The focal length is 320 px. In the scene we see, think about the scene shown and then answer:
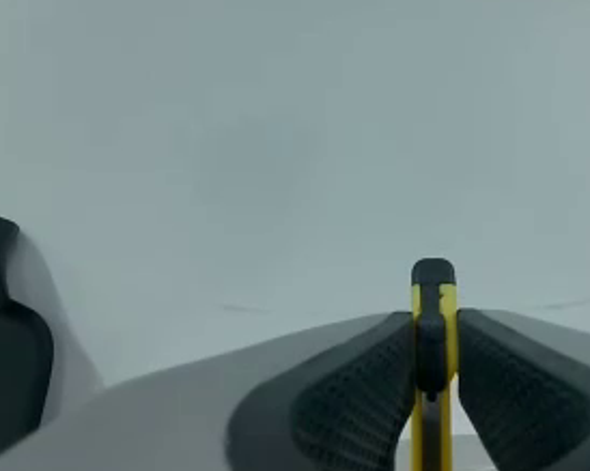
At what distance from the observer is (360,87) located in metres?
0.643

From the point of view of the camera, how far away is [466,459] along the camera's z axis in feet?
1.551

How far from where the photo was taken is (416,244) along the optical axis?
2.118ft

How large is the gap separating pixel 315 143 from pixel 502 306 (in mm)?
550

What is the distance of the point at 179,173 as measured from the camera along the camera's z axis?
25.98 inches

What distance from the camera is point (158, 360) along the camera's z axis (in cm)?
66.6

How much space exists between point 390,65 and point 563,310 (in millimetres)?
749

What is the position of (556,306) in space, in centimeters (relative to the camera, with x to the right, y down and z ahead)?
(61.0, 21.3, 63.3)

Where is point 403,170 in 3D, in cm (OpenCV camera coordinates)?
(21.9, -13.1, 64.3)

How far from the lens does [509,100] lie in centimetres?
62.8

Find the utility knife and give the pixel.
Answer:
(431, 435)

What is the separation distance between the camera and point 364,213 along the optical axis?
647mm

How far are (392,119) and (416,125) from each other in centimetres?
5.6

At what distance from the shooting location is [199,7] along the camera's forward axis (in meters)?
0.653

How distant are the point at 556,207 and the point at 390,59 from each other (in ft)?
1.849
